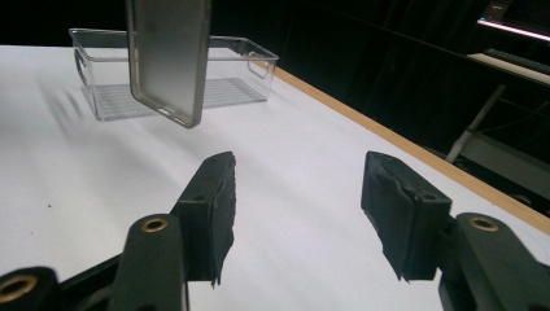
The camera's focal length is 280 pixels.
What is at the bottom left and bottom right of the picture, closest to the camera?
Black gripper fingers
Which one is more in the foreground, the case at (x=170, y=55) or the spot at (x=215, y=88)? Answer in a sentence.
Of the case at (x=170, y=55) and the spot at (x=215, y=88), the camera is closer to the case at (x=170, y=55).
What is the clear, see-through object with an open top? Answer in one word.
Bin
Of the spot at (x=51, y=174) and the spot at (x=65, y=235), which sits deeper in the scene? Answer in a sentence.
As for the spot at (x=51, y=174) and the spot at (x=65, y=235), the farther away is the spot at (x=51, y=174).
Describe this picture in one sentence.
Two black gripper fingers reach over a white tabletop, with a clear plastic bin and a flat grey rectangular object with rounded corners near the top left.
